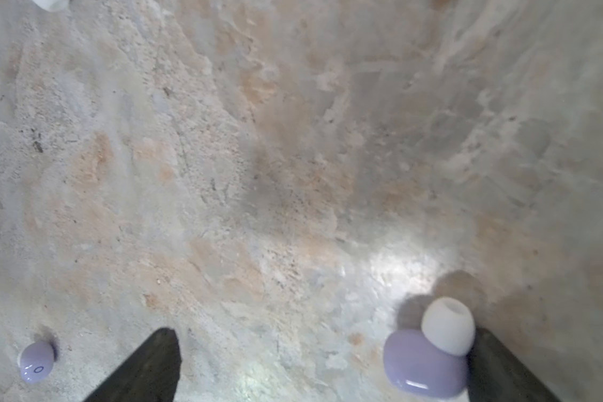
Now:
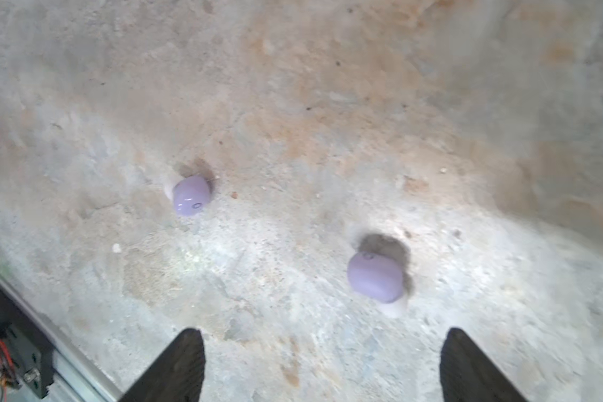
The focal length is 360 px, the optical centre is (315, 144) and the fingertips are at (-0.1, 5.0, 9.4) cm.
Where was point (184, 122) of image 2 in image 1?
[22, 297]
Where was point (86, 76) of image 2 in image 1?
out of view
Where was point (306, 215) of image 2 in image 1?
[112, 349]
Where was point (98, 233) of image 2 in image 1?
out of view
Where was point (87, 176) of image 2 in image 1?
out of view
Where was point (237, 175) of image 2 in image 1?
[64, 330]
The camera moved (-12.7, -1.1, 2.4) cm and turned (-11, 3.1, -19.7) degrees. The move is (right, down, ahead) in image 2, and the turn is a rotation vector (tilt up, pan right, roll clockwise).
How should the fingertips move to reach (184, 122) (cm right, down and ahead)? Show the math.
In image 1: (22, 297)
Lens distortion: small
Without the rotation = (22, 297) rotated by (11, -3.1, 19.7) degrees = (-24, 118)
Shift in x = -24 - 184 = -208 px
Pixels from centre = -24 - 315 = -339 px
Depth = (focal length × move right - pixels from centre × move ahead) / shift = (360 × (-12.7) - (-339) × 2.4) / (-208) = (-4572 - (-813.6)) / (-208) = -3758.4 / (-208) = 18.1 cm
Right of the camera = (x - centre x) × depth / focal length = (184 - 315) × 18.1 / 360 = -6.6 cm
Down from the camera = (y - centre y) × depth / focal length = (122 - 144) × 18.1 / 360 = -1.1 cm
From the fingertips = (right, down, depth) - fingertips = (-6.6, -1.1, 18.1) - (-0.1, 5.0, 9.4) = (-6.5, -6.1, 8.7) cm
If I closed now, would that point be between the fingertips? no
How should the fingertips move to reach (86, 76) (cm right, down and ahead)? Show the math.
In image 1: out of view, so can't triangulate
Estimated depth ≈ 21.0 cm
Right of the camera ≈ -13.3 cm
Down from the camera ≈ -3.8 cm
From the fingertips = (right, down, depth) - fingertips = (-13.3, -3.8, 21.0) - (-0.1, 5.0, 9.4) = (-13.2, -8.8, 11.6) cm
If I closed now, would that point be between the fingertips? no
